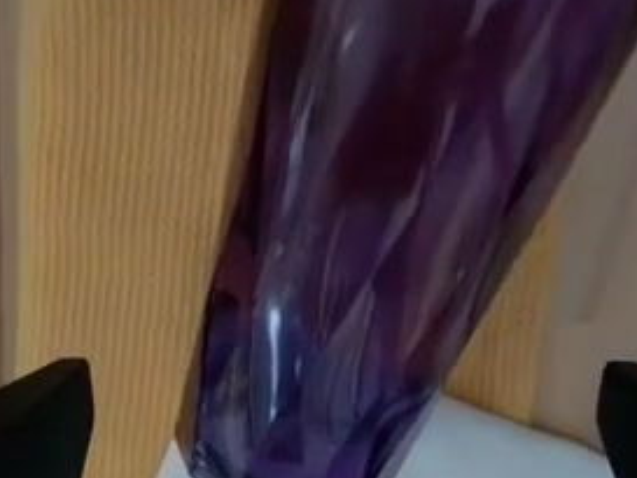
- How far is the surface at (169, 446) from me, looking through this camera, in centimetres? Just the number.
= 25.2
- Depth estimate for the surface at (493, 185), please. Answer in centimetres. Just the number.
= 16.8
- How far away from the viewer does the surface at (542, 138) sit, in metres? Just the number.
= 0.169
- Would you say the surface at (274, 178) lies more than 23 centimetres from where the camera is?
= No.
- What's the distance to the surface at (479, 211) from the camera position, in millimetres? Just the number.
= 170
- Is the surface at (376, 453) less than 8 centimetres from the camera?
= No.
